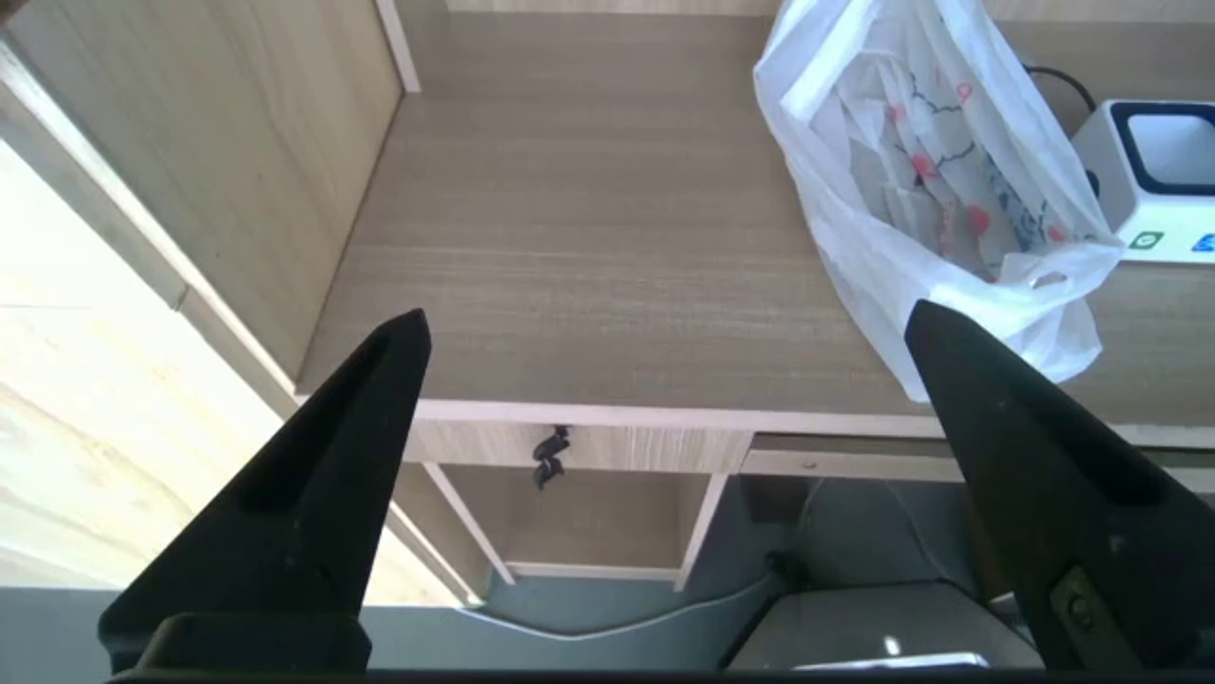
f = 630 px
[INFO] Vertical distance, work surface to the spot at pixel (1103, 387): 0.0 centimetres.
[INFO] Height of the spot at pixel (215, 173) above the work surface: 13.7 centimetres.
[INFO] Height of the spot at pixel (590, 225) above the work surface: 0.0 centimetres.
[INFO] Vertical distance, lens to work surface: 36.4 centimetres.
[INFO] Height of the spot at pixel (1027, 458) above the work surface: 28.0 centimetres.
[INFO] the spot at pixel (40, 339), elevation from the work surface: 8.1 centimetres.
